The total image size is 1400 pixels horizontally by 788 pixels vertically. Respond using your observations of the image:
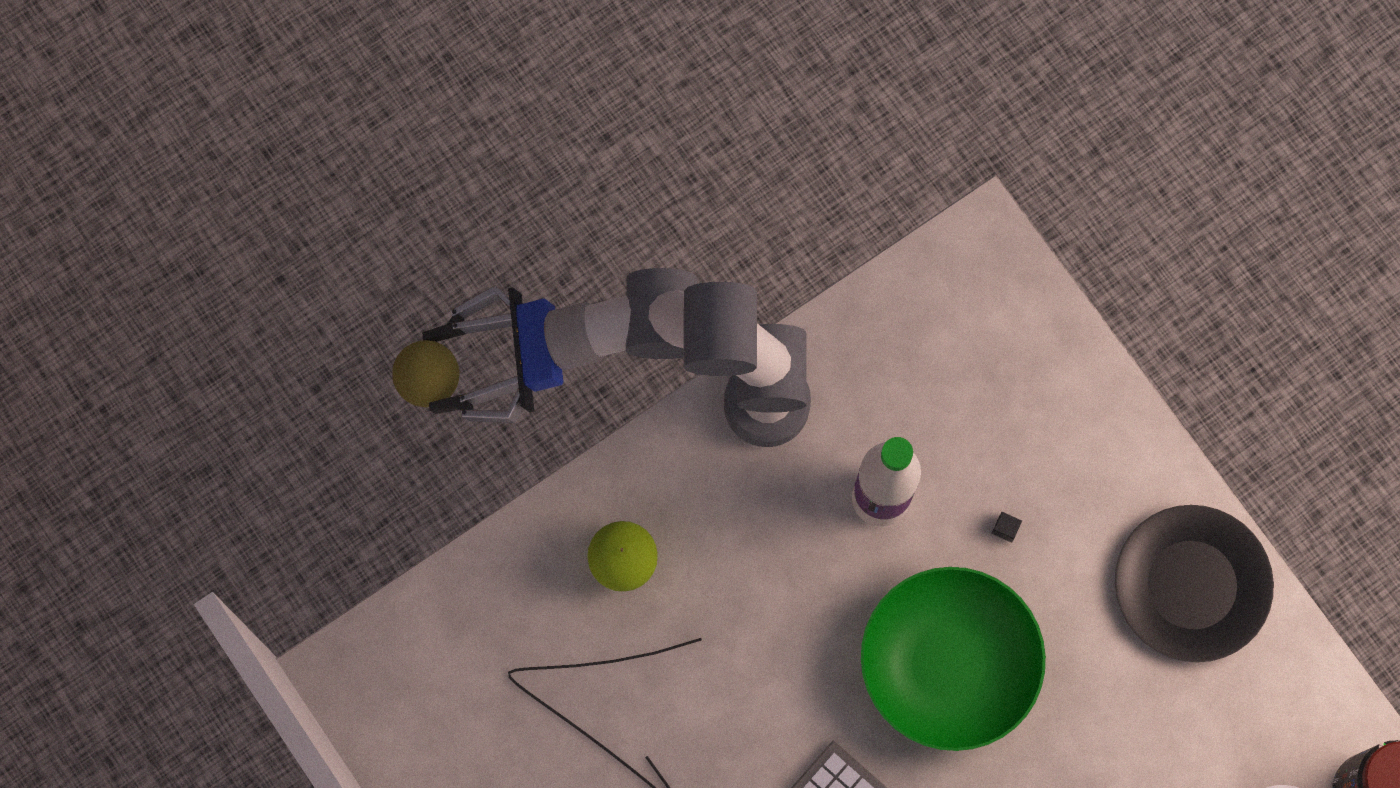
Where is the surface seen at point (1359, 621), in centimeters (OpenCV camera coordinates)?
(87.1, 30.1, 383.4)

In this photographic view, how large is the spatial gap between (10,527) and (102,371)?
0.789 ft

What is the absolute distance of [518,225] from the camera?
394.6 centimetres

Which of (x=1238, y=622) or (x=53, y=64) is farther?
(x=53, y=64)

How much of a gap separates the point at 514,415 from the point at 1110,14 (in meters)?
1.507

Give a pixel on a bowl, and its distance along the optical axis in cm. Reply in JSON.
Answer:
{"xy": [953, 658], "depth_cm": 295.9}

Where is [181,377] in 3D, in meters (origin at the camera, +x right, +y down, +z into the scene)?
(-0.696, -0.022, 3.895)

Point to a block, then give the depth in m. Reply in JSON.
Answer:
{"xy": [1006, 527], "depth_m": 2.972}

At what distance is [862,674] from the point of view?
2911mm

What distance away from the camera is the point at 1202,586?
2978mm

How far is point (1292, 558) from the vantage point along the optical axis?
12.637 feet

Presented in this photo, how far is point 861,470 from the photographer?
2.862 metres

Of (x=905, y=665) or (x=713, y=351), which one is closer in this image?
(x=713, y=351)

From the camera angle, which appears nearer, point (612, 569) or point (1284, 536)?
point (612, 569)

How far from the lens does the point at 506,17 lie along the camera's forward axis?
13.167 feet

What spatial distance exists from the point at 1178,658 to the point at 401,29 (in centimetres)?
158.9

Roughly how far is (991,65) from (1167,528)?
1.182 m

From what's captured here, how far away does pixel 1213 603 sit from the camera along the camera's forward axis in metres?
2.974

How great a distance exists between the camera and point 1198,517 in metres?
2.984
